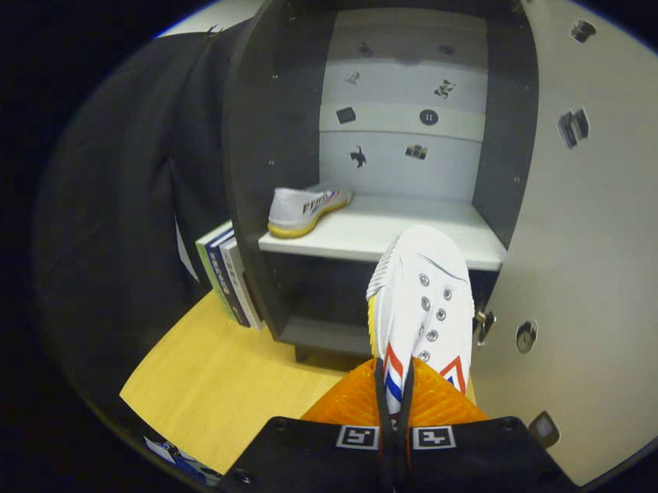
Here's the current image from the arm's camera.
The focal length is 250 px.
Give me the range from the camera to the open cabinet door at pixel (x=613, y=244). (Unit: centimetres) Format: JSON -> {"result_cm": 8.8}
Could you estimate how far the surface at (x=324, y=222) is from the camera, in centimetres? Format: JSON -> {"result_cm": 40.3}
For this image, is the camera closer to the wooden tabletop at pixel (x=224, y=382) or not, when compared with the pale shelf at pixel (x=482, y=244)? Format: JSON -> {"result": false}
Work out whether the surface at (x=298, y=201) or the surface at (x=256, y=311) is the more distant one. Format: JSON -> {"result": "surface at (x=256, y=311)"}
Under 50 cm from the camera, the surface at (x=499, y=95)? Format: JSON -> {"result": true}
Could you estimate how far the shoe cabinet at pixel (x=271, y=129) is from the camera, in centimetres? Format: JSON -> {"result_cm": 33.9}
Tell which is farther away: the surface at (x=428, y=381) or the surface at (x=384, y=247). Format: JSON -> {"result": "surface at (x=384, y=247)"}
